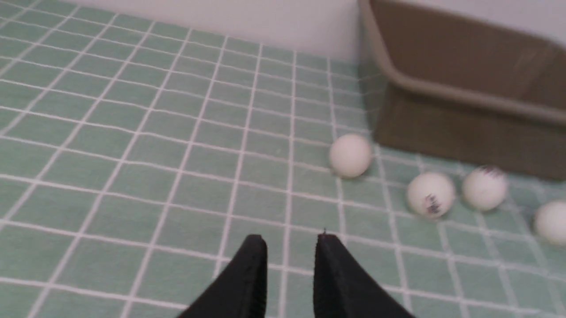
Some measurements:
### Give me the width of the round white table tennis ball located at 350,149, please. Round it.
Around 4 cm.

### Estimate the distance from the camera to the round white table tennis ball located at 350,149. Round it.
Around 37 cm.

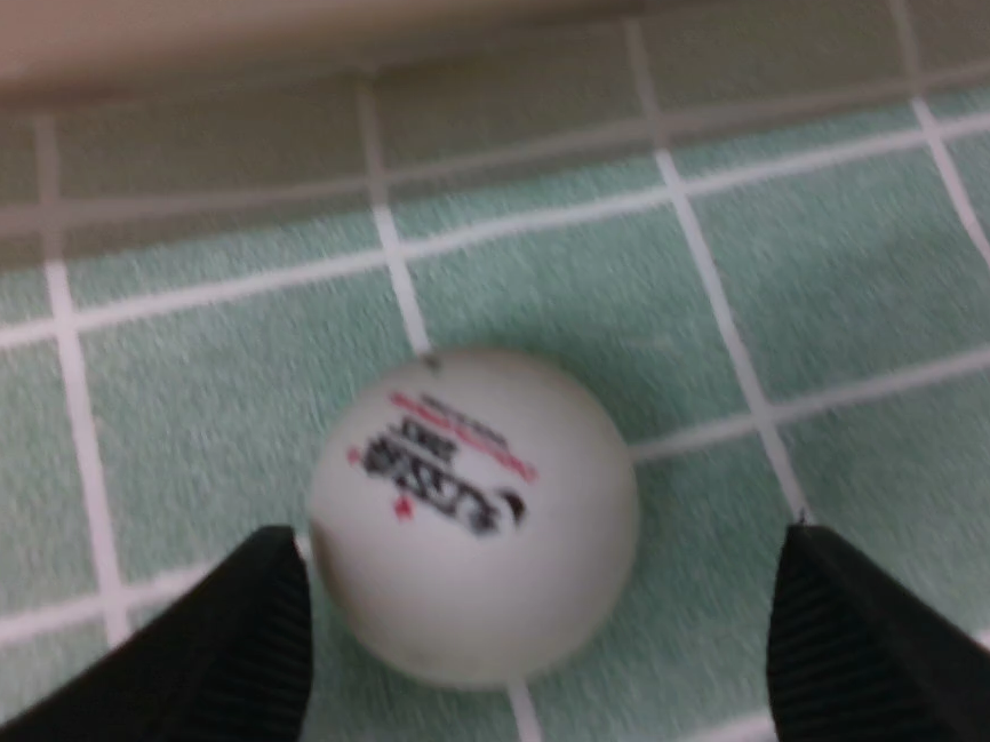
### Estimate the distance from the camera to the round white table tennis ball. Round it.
Around 11 cm.

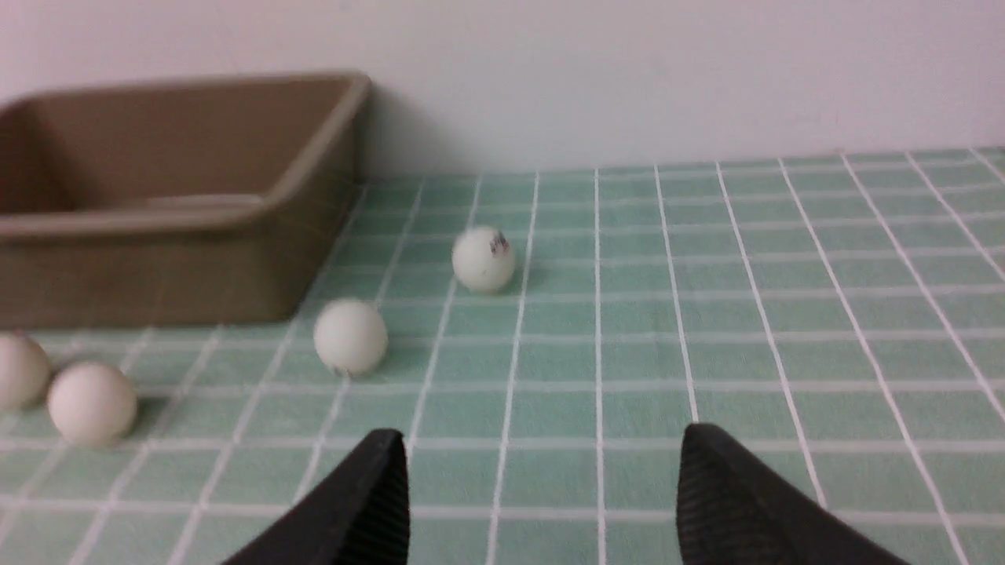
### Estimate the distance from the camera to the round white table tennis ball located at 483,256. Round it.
Around 43 cm.

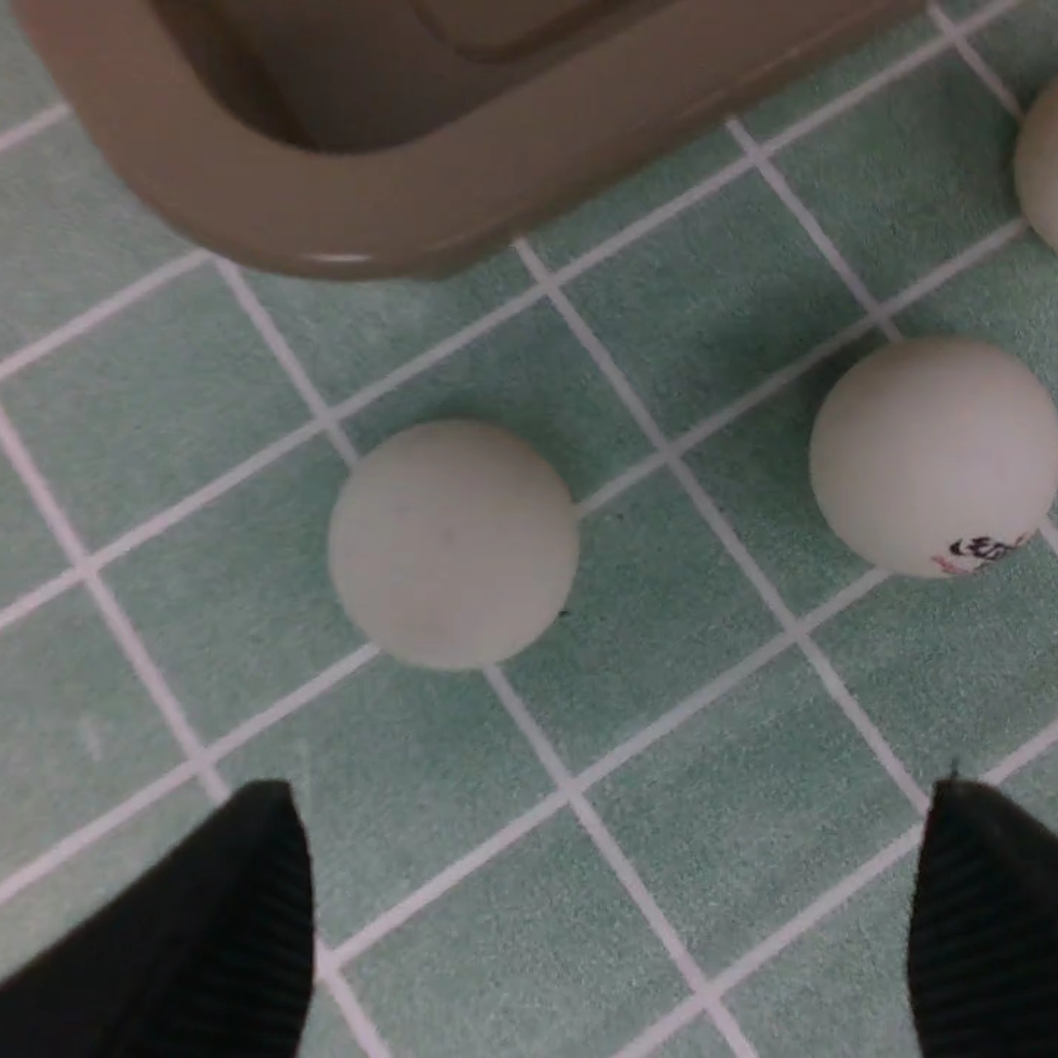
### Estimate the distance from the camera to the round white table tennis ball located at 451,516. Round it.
Around 20 cm.

